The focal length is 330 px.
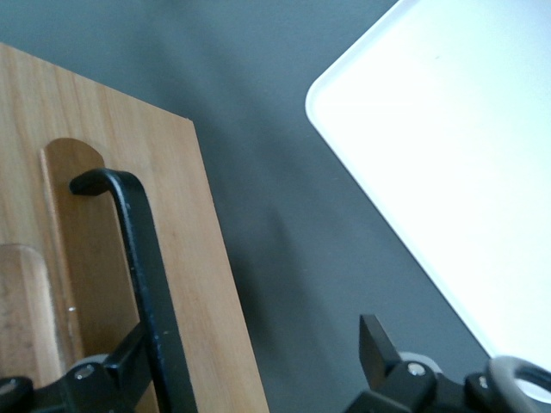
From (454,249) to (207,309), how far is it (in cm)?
24.3

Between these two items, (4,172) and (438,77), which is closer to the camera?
(4,172)

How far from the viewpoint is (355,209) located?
362 mm

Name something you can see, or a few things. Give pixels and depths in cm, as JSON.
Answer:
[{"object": "black handle", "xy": [141, 257], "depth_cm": 12.9}]

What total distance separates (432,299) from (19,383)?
0.330 metres

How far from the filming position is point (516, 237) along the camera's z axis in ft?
0.990

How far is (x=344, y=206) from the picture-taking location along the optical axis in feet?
1.205

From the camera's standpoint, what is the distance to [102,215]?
0.542 feet

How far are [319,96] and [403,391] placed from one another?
33.9cm

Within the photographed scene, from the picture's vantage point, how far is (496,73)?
0.308 meters

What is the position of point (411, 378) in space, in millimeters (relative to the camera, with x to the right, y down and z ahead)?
(37, 48, 91)

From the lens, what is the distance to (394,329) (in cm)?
34.5

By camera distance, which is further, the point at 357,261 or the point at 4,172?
the point at 357,261

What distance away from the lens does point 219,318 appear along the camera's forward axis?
0.760ft

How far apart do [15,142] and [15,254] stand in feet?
0.181

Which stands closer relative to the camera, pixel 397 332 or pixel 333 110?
pixel 397 332

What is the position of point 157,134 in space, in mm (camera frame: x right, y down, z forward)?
(-93, -55, 252)

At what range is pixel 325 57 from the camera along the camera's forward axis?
0.376m
